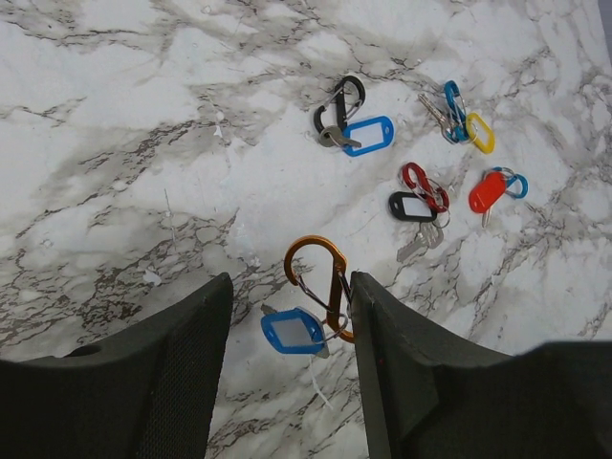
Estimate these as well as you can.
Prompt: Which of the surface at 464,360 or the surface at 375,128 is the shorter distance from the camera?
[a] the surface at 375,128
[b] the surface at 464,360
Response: b

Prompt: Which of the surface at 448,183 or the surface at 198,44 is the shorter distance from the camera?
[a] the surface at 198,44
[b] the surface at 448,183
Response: a

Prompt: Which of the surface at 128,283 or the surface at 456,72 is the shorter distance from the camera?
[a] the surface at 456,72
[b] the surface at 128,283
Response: b

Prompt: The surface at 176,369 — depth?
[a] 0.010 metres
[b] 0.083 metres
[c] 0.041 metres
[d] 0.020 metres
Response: b

